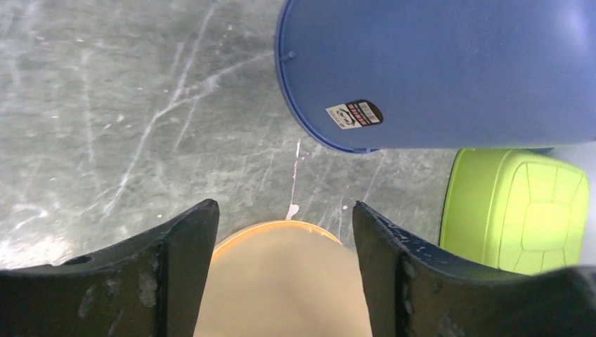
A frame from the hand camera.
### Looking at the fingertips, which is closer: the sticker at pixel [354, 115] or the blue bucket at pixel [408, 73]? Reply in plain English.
Between the sticker at pixel [354, 115] and the blue bucket, the closer to the fingers is the blue bucket.

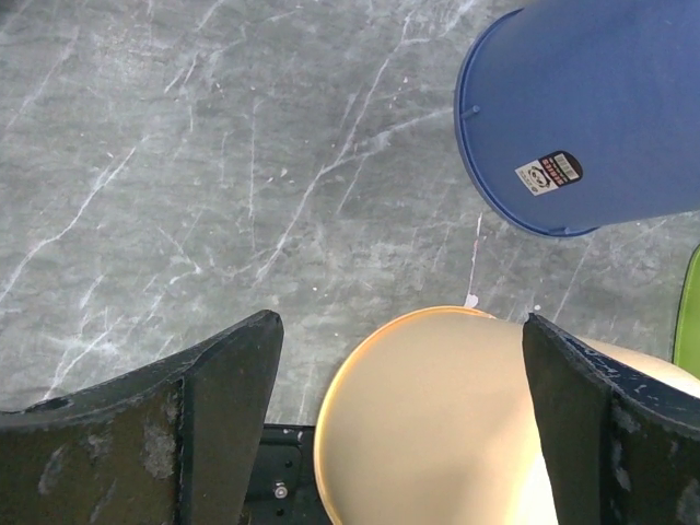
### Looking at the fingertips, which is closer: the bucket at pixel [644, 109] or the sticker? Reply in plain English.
Between the bucket at pixel [644, 109] and the sticker, the closer to the fingers is the bucket.

